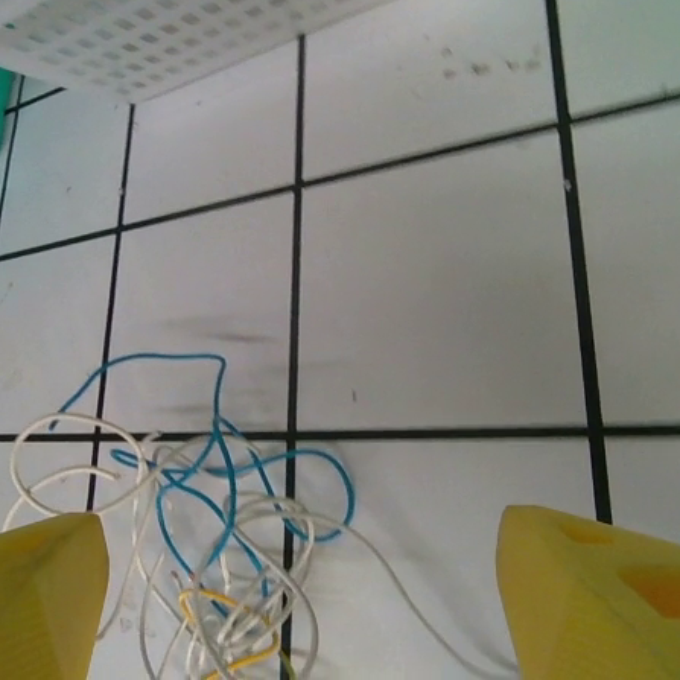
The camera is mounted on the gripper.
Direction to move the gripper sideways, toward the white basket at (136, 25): left.
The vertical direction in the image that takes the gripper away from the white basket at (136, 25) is down.
